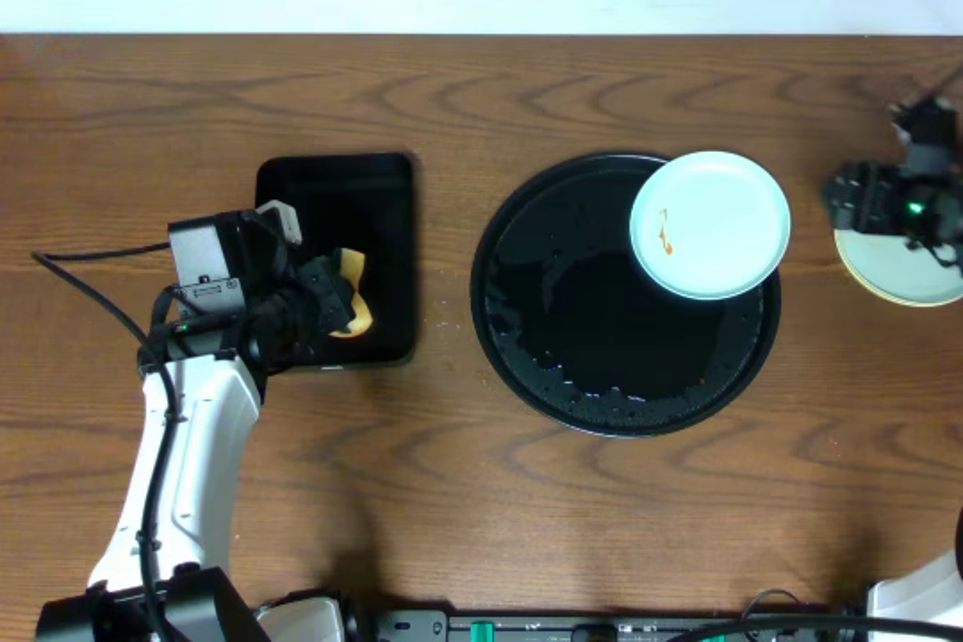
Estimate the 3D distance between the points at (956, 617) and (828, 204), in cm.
41.7
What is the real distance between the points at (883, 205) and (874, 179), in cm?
2.8
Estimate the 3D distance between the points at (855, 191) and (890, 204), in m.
0.034
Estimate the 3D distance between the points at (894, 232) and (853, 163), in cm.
7.6
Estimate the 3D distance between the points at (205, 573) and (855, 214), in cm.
64.0
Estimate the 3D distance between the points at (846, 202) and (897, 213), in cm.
4.7
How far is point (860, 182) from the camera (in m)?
0.765
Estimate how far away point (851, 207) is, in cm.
77.1
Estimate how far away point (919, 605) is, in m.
0.604
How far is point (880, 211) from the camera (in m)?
0.756
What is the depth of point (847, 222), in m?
0.781
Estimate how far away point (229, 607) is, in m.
0.421
